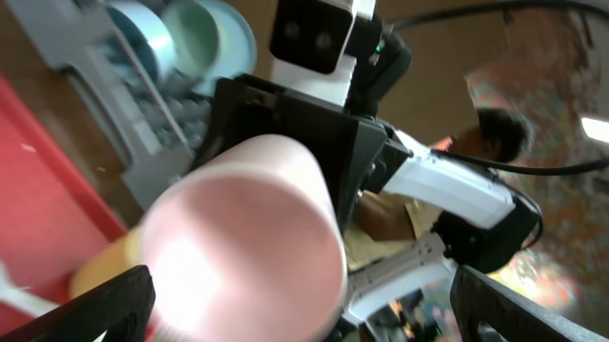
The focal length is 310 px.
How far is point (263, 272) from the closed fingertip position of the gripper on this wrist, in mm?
14

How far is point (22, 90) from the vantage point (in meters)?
0.33

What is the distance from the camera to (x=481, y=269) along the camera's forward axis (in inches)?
15.71

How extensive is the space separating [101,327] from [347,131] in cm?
13.6

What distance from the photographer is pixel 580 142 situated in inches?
93.90

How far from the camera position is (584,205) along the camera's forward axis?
2594 mm

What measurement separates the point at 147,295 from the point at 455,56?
988 millimetres

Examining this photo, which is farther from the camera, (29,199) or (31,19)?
(31,19)

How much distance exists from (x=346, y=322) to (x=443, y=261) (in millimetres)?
180

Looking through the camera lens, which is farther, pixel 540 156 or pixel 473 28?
pixel 540 156

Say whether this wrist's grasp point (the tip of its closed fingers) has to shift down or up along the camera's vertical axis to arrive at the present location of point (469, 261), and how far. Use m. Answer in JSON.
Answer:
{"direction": "down", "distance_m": 0.085}

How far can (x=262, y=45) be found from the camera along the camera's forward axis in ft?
2.87

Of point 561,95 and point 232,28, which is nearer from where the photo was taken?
point 232,28

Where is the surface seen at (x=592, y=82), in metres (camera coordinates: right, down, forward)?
(2.107, -0.658, 2.242)

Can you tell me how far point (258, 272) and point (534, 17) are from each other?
281.1 centimetres

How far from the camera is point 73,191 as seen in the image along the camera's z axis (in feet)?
1.08

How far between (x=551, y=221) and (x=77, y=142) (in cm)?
337.4

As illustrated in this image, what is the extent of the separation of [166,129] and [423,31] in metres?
0.76

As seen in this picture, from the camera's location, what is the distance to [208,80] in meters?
0.57

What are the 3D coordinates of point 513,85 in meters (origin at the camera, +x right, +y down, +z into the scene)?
(1.557, -0.643, 2.286)

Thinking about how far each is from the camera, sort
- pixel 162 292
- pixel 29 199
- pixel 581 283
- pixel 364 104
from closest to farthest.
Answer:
1. pixel 162 292
2. pixel 364 104
3. pixel 29 199
4. pixel 581 283

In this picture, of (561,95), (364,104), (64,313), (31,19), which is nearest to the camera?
(64,313)

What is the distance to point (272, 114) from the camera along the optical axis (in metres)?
0.17

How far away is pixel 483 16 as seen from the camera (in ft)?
2.74

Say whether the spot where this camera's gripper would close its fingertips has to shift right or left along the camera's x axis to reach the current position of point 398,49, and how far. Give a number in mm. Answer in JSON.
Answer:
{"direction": "right", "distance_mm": 73}

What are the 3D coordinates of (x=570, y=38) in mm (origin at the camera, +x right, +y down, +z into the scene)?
(1870, -941, 2153)

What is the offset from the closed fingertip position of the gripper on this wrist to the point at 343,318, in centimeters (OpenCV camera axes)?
(6.1, 19.9, 39.0)
